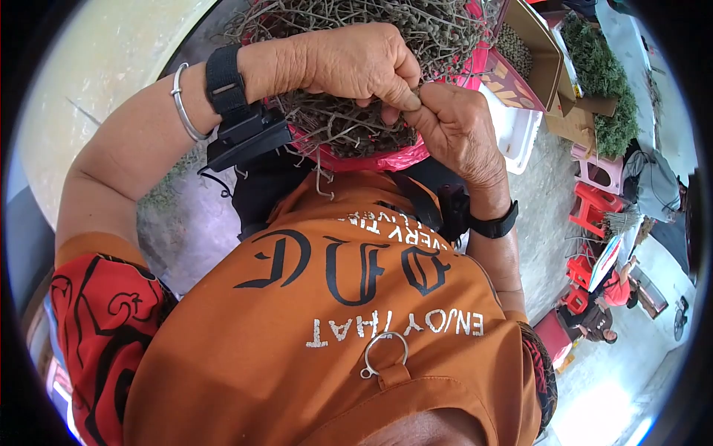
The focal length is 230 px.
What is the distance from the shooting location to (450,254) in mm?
194

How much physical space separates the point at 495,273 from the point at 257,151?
0.924 ft

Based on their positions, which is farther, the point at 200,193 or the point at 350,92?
the point at 200,193

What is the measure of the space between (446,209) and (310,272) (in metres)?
0.193

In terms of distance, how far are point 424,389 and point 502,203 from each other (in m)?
0.195

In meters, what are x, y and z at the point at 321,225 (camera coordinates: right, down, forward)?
(-0.026, -0.001, 0.178)

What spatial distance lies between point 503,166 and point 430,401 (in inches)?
8.46

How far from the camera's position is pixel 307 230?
16.9cm

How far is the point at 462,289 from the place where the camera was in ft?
0.529

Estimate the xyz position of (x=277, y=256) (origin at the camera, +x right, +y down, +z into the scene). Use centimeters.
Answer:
(-5.1, 2.0, 14.2)

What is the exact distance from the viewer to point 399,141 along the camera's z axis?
9.80 inches

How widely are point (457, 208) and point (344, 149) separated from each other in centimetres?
15.2

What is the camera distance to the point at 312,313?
0.131 metres

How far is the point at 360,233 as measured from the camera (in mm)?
191

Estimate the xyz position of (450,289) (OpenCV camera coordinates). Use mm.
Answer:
(73, 49, 160)

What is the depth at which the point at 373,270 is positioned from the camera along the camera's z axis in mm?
165

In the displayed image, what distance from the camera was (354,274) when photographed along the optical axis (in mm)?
156

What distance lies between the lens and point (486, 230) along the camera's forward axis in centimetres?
22.8

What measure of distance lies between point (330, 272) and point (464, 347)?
0.106m
